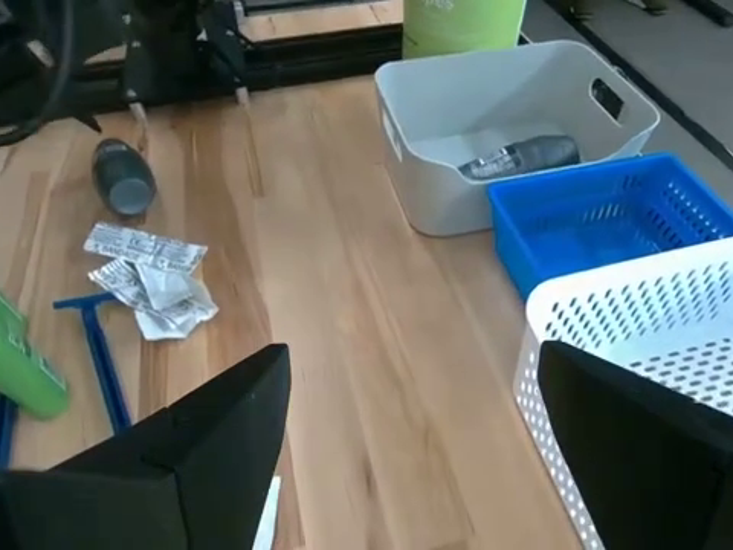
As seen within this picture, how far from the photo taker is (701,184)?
344 millimetres

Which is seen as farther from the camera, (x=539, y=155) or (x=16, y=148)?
(x=16, y=148)

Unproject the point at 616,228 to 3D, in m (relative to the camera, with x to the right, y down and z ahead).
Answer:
(0.202, -0.038, 0.395)

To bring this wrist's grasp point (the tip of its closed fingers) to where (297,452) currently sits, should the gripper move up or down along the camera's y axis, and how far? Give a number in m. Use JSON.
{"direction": "down", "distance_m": 0.086}

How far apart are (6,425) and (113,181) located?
187 mm

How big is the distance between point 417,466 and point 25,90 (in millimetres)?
354

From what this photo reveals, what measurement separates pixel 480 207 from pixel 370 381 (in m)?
0.15

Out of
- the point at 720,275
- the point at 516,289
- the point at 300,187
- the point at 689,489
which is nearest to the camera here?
the point at 689,489

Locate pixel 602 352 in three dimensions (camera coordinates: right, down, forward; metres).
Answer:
(0.154, 0.050, 0.318)

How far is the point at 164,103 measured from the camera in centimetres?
51.9

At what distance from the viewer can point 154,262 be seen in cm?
37.6

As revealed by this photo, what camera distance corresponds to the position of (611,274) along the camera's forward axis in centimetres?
26.2

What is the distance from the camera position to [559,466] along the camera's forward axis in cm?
26.4

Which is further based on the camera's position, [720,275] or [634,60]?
[634,60]

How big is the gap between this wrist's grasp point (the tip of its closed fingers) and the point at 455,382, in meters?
0.22

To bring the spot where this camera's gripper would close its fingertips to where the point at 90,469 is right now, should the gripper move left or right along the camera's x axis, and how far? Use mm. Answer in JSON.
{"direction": "left", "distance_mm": 44}

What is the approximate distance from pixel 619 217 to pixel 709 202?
6.9cm

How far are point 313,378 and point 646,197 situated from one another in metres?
0.29

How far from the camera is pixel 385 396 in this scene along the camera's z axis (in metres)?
0.31

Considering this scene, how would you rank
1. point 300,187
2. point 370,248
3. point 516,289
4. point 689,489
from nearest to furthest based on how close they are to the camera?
point 689,489 → point 516,289 → point 370,248 → point 300,187

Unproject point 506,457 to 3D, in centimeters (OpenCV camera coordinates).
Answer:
(8.1, 10.6, 28.6)

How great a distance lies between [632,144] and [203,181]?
0.35 meters

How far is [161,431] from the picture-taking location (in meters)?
0.07

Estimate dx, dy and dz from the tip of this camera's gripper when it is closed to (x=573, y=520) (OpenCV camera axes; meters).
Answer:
(0.098, 0.113, 0.153)

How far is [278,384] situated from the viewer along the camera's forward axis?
0.10 metres

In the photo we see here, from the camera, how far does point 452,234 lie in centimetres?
39.5

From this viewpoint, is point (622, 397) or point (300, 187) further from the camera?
point (300, 187)
